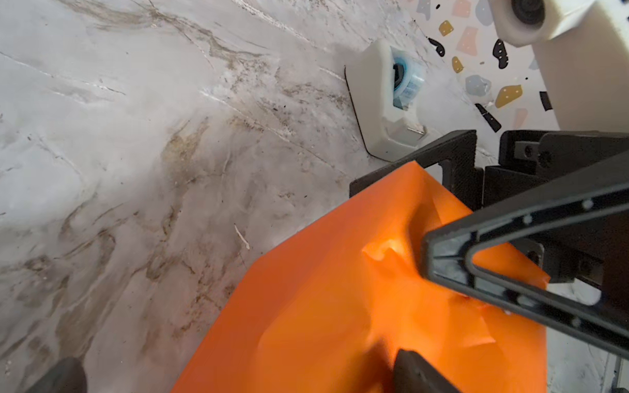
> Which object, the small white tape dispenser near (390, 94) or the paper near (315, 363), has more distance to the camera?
the small white tape dispenser
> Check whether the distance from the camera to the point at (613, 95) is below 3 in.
nope
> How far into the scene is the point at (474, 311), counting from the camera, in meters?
I'd say 0.133 m.
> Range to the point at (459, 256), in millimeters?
Close to 129 mm.
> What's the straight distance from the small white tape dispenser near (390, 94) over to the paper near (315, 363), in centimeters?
Around 31.2 cm, point to point.
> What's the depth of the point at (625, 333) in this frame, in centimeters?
13.0 cm, roughly.
